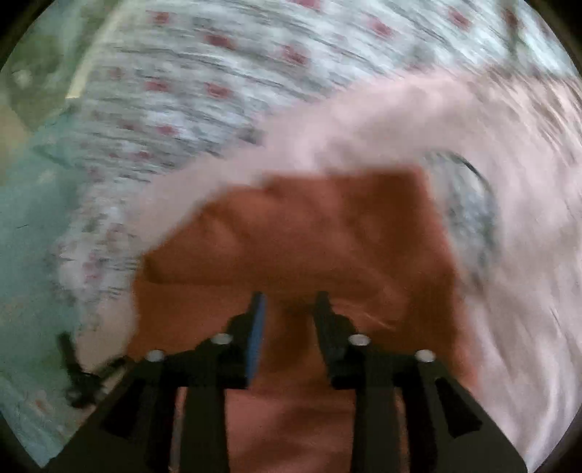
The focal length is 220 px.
distance from camera to pixel <240, 113>?
A. 17.2 cm
B. 131.8 cm
C. 33.9 cm
D. 66.8 cm

C

Which would the camera see as farther away: pixel <286, 136> or pixel <429, 261>?
A. pixel <286, 136>
B. pixel <429, 261>

A

If you measured from the camera, how much farther would pixel <143, 158> be than pixel <409, 88>?
A. 137.0 cm
B. 20.0 cm
C. 72.1 cm
D. 38.0 cm

B

Does pixel <376, 99> sit beyond the 60 cm mark from the camera?
A. No
B. Yes

A

depth from camera for pixel <125, 129>
A. 239.0 cm
B. 34.6 cm
C. 65.9 cm
D. 125.5 cm

B

Judging from the image, how far is pixel <143, 158> from pixel <286, 136>?
A. 21.9 cm
B. 37.6 cm
C. 64.5 cm
D. 12.8 cm

B

Pixel <125, 129> to pixel <376, 99>, how far?
A. 73.8 cm
B. 48.9 cm

B

